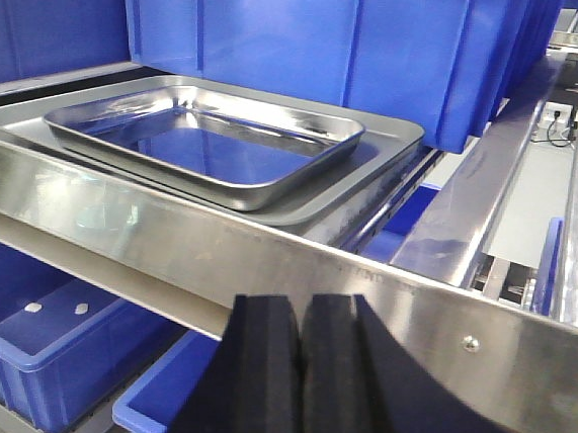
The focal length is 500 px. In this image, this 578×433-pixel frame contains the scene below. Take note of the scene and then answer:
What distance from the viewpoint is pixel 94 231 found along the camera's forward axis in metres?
0.36

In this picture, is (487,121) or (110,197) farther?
(487,121)

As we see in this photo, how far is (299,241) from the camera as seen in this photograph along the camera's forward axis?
27.8 cm

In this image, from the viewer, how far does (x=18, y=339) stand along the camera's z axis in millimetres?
927

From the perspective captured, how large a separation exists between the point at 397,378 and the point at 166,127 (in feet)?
1.56

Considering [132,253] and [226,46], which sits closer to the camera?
[132,253]

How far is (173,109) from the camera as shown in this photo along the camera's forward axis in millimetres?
560

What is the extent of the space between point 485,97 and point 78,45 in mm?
476

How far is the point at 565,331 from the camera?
0.22m

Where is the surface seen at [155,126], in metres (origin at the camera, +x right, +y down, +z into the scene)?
(-0.138, -0.093, 0.517)

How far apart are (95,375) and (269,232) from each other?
0.66 meters

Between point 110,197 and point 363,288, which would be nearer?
point 363,288

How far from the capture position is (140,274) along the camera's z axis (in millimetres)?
367

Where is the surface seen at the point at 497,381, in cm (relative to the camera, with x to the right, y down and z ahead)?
(9.9, 7.8, 24.1)

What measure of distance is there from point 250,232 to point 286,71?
0.29m

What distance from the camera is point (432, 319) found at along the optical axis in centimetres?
24.9

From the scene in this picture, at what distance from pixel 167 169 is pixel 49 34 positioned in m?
0.35

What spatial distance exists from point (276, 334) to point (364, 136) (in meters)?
0.41

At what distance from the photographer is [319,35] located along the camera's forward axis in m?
0.50

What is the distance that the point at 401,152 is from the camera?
41.9 cm

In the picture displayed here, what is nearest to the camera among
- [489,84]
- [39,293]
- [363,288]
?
[363,288]

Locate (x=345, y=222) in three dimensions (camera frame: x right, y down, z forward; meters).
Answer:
(0.041, 0.004, 0.359)

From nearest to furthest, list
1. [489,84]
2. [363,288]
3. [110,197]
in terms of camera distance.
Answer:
[363,288] → [110,197] → [489,84]
